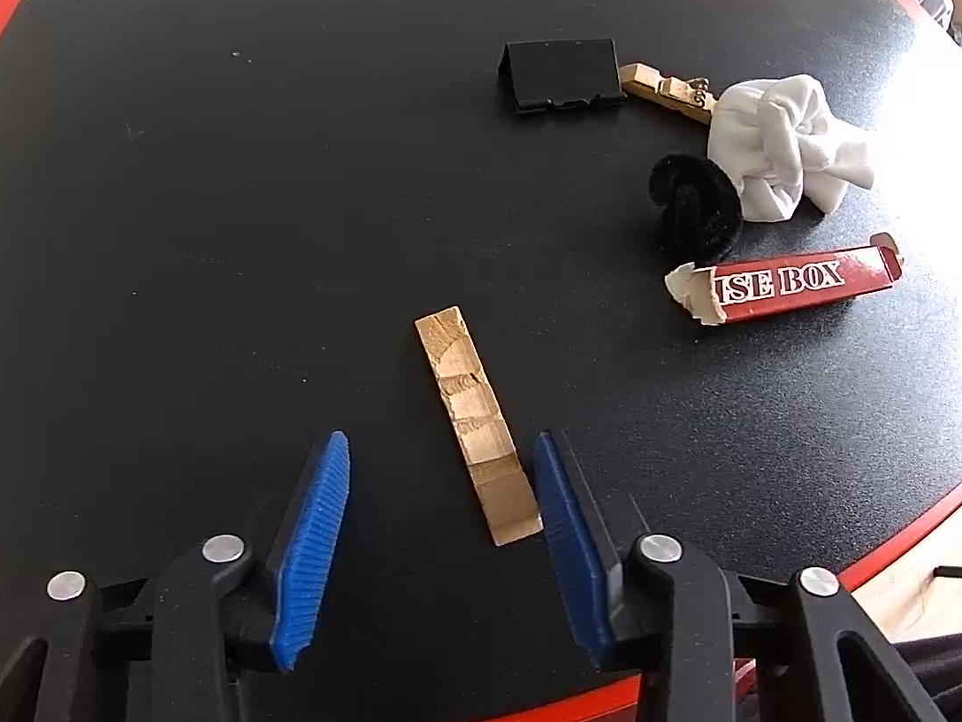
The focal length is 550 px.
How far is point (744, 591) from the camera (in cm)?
7.0
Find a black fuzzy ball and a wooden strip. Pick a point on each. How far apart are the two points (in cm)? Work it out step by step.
Black fuzzy ball: pixel (698, 209), depth ≈ 14.0 cm
Wooden strip: pixel (476, 426), depth ≈ 12.7 cm
Gap across the image ≈ 8.5 cm
Depth gap = 14.0 − 12.7 = 1.3 cm
Distance = √(gap across the image² + depth gap²) = √(8.5² + 1.3²) = 8.6 cm
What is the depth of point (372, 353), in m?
0.136
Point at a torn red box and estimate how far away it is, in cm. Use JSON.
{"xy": [787, 283], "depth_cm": 12.9}
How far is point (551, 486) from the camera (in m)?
0.100
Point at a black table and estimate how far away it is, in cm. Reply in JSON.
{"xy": [213, 209], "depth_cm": 15.5}
